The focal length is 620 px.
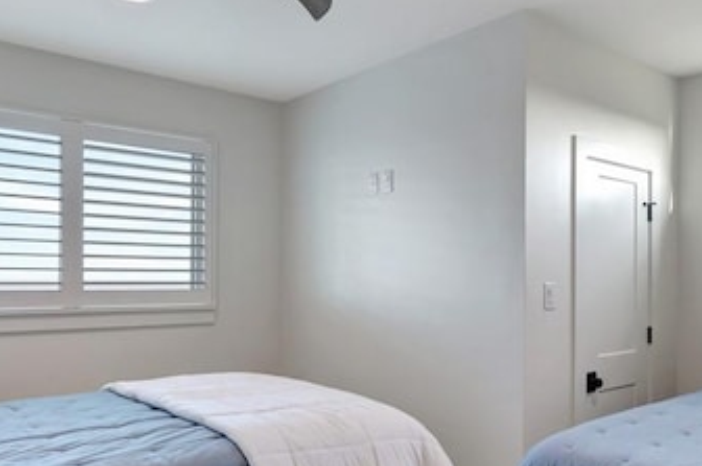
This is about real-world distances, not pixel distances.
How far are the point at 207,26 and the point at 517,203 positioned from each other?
5.69 ft

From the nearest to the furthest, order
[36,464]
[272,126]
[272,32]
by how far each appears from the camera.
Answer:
[36,464] < [272,32] < [272,126]

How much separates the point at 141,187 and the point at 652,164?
302cm

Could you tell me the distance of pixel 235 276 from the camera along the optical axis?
437cm

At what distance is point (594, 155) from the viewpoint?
3.03m

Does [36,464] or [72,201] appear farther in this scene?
[72,201]

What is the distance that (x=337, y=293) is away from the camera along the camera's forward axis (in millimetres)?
3960

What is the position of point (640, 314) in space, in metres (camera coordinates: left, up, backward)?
(-1.59, -0.44, -3.19)

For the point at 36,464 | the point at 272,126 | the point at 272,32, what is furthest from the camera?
the point at 272,126

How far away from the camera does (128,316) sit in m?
3.94

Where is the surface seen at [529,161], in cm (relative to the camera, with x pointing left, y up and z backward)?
(-81, 32, -275)

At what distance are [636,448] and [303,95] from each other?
3290mm

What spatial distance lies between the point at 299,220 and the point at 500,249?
1.87 metres

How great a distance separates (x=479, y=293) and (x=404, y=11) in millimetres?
1329

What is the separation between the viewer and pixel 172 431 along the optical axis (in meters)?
2.08

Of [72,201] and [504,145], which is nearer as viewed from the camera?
[504,145]

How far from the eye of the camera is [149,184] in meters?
4.10

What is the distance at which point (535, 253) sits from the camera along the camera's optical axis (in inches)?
108

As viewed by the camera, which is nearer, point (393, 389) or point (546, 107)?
point (546, 107)

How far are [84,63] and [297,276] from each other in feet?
5.59

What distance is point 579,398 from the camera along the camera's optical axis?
112 inches

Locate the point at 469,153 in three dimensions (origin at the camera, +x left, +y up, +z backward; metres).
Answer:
(-0.59, 0.38, -3.03)

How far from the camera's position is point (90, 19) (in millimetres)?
3326
